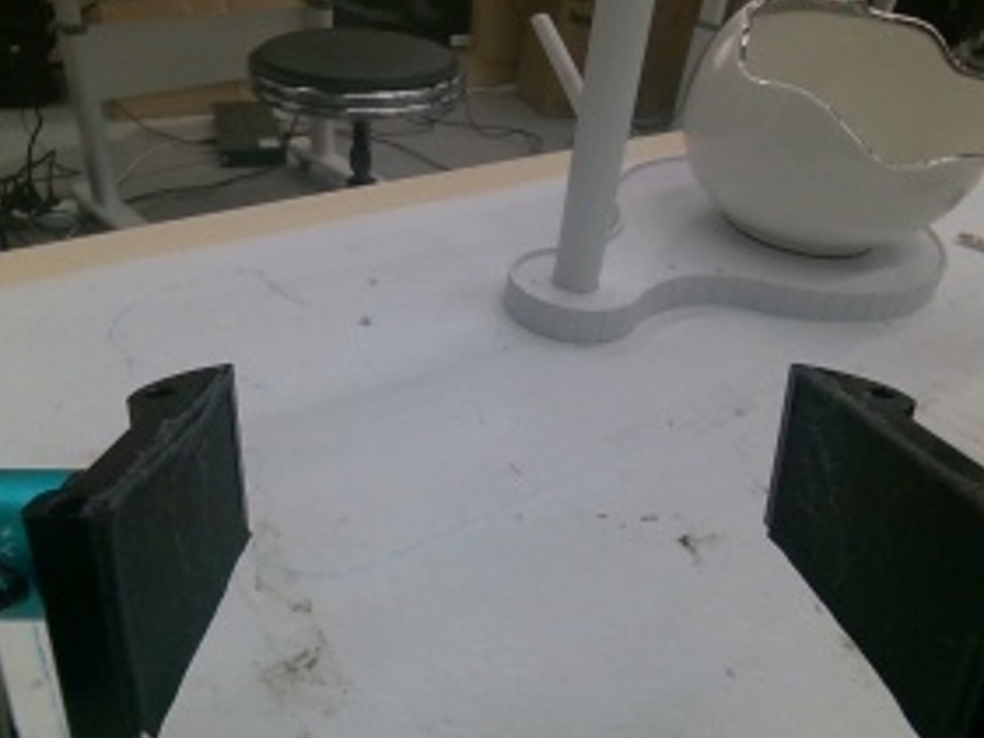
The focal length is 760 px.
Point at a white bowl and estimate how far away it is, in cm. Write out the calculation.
Location: (866, 169)
Edge pixels: (693, 79), (974, 178)
Span in pixels = √((974 − 693)² + (178 − 79)²) = 298 px
Physical span ≈ 12.6 cm
Depth = focal length × physical span ÷ span in pixels = 760 × 12.6 ÷ 298 = 32.1 cm
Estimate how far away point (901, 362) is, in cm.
32.0
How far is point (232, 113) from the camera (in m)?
2.303
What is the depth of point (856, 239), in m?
0.343
